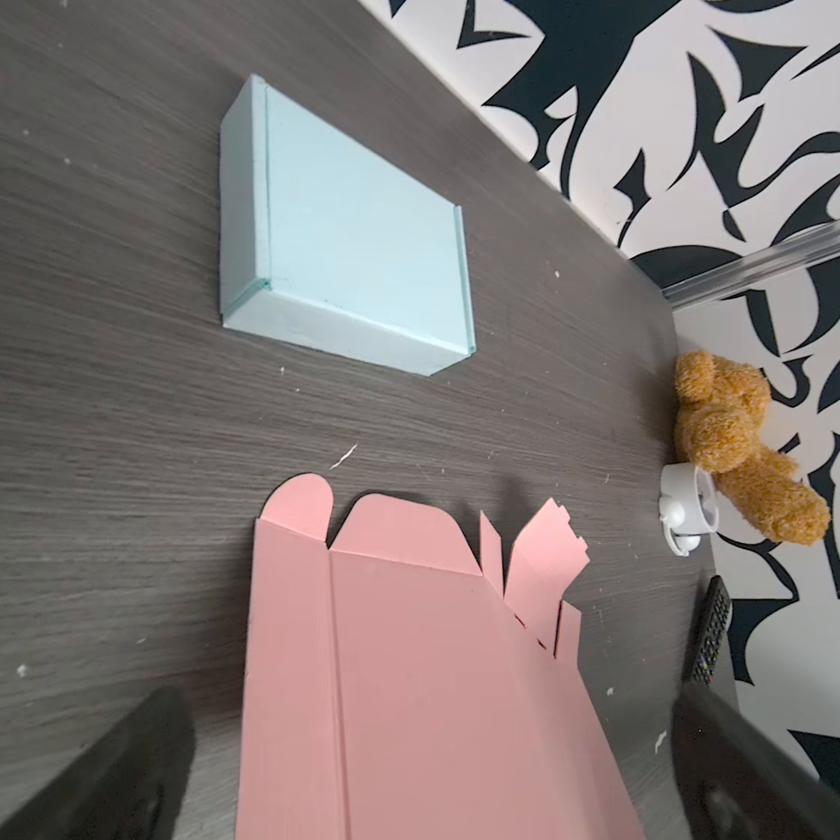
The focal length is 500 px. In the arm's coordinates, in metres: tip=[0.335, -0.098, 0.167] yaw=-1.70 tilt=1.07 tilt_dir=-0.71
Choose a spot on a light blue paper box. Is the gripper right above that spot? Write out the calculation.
Light blue paper box: pixel (340, 254)
Going straight down, the gripper lands at: (141, 675)
Error right in the image ≈ 0.048 m
Error up in the image ≈ 0.184 m
Image right, in the arm's axes = (cos(yaw), sin(yaw)) = (cos(-1.70), sin(-1.70)) = (-0.129, -0.992)
Image up, in the arm's axes = (-sin(yaw), cos(yaw)) = (0.992, -0.129)
Move = error right * image right + error up * image up = 0.048 * (-0.129, -0.992) + 0.184 * (0.992, -0.129) = (0.176, -0.071) m
Goal = tip + move = (0.335, -0.098) + (0.176, -0.071) = (0.511, -0.169) m
Length of the move = sqrt(0.176^2 + (-0.071)^2) = 0.190 m
Lined up (within 0.02 m)? 0.190 >= 0.02, so no
